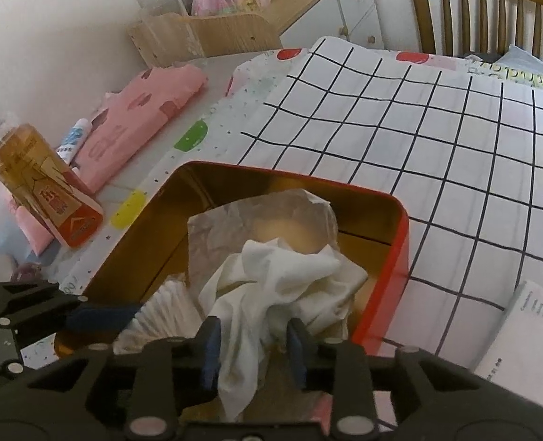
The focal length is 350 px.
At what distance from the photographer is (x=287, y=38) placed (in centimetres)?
53.8

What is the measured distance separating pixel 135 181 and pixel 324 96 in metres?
0.242

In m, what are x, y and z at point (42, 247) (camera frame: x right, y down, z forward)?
(-0.295, 0.030, 0.382)

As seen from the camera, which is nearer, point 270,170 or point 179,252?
point 270,170

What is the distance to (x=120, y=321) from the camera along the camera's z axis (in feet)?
0.654

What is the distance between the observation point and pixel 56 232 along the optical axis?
0.335 meters

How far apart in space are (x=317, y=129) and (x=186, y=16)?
0.387 m

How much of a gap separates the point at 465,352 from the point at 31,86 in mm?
726

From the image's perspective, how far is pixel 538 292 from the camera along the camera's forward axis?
0.163m

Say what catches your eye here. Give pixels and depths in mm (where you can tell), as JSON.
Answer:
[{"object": "red label", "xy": [76, 226], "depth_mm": 343}, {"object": "white cloth", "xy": [275, 281], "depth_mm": 143}, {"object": "tin", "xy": [400, 243], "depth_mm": 174}, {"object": "swab bag", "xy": [162, 309]}]

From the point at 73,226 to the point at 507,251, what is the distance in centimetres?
40.6

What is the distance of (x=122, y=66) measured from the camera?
0.655 meters

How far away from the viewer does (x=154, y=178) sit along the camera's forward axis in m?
0.384

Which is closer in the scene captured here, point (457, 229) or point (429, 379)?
point (429, 379)

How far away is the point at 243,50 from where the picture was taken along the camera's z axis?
1.804 feet

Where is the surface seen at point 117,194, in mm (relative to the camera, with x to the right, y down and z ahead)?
(-187, -34, 397)

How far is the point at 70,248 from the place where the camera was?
0.365m

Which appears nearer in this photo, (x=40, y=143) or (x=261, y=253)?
(x=261, y=253)
